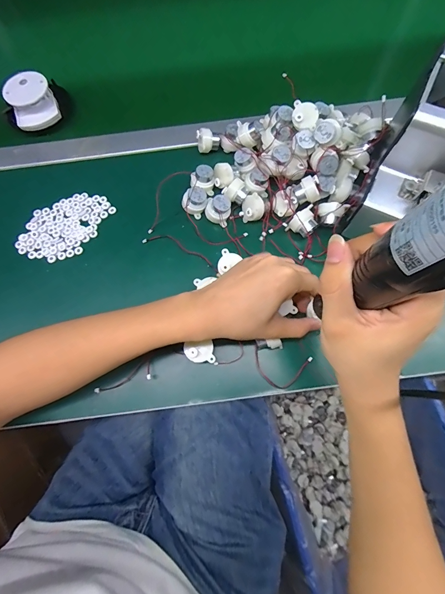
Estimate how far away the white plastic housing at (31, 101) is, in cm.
46.7
